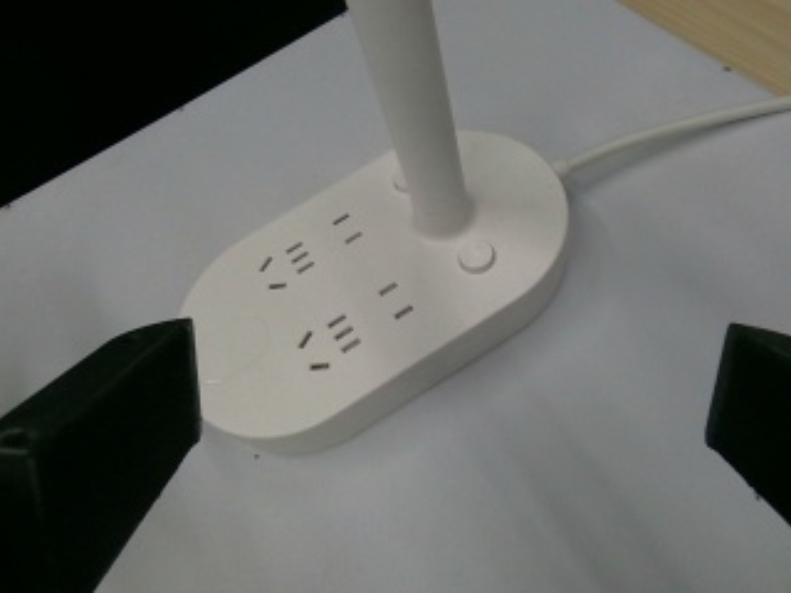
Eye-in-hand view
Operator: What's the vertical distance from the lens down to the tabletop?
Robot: 8 inches
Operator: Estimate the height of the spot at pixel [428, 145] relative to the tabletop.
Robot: 3 inches
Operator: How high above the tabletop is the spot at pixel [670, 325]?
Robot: 0 inches
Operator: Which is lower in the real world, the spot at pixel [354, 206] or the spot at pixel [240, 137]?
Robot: The spot at pixel [240, 137]
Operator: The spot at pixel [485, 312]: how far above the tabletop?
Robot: 1 inch
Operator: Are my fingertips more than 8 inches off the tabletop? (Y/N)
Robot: N
